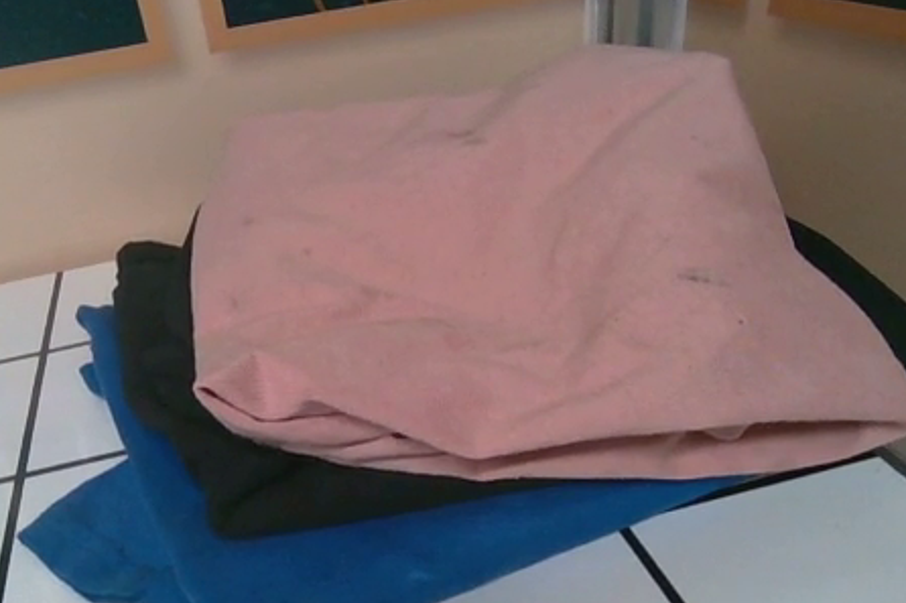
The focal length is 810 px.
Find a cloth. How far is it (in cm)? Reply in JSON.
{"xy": [541, 277], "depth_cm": 25.6}
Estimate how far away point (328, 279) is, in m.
0.269
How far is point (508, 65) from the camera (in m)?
0.474
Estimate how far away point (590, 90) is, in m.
0.300
